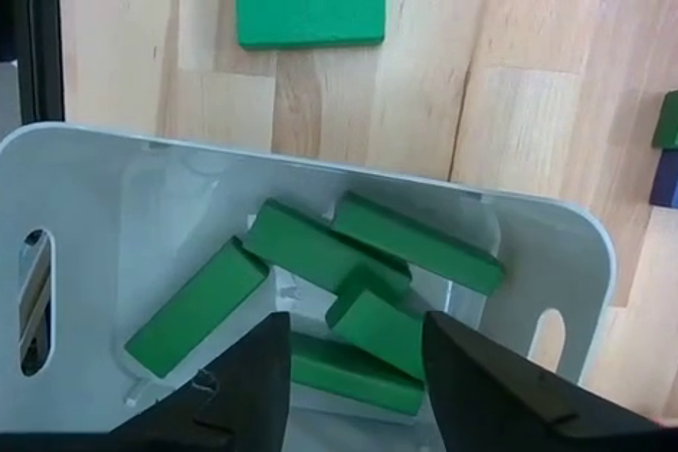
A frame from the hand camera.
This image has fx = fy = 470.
**Question:** With respect to the green bar at (291,239), is the short green rectangular block at (400,236) on the right or the left as seen in the photo?
**Answer:** right

**Question:** Given a maximum jaw aperture of 30 mm, is the short green rectangular block at (400,236) narrow enough to be grasped between the jaws?
**Answer:** yes

